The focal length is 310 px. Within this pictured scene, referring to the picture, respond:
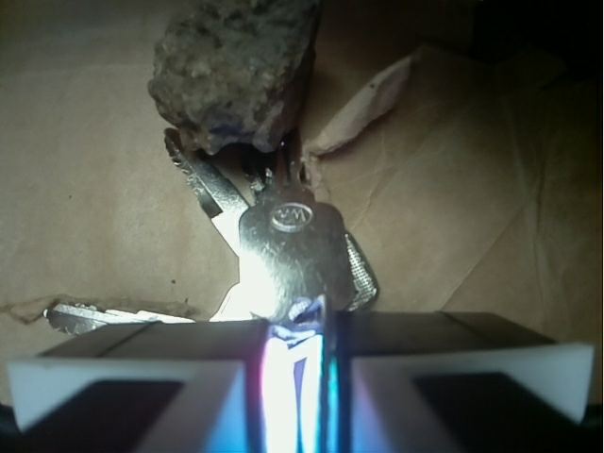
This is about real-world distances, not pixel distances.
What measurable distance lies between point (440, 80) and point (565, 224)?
48 mm

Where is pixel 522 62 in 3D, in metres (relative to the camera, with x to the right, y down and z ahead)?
(0.061, -0.044, 0.075)

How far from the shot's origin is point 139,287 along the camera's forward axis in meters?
0.069

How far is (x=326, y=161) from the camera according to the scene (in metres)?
0.074

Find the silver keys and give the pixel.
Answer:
[288,251]

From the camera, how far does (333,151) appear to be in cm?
7.4

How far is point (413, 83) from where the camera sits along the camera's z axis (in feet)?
0.254

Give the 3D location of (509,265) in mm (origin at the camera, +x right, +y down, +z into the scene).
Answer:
(54, 8, 72)

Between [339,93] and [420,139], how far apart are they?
0.023 metres

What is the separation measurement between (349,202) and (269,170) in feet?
0.067

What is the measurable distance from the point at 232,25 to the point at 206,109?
0.017 metres

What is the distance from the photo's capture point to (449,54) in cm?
7.9

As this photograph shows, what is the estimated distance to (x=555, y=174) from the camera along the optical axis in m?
0.073

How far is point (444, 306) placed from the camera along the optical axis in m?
0.071

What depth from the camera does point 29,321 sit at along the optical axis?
2.52 inches
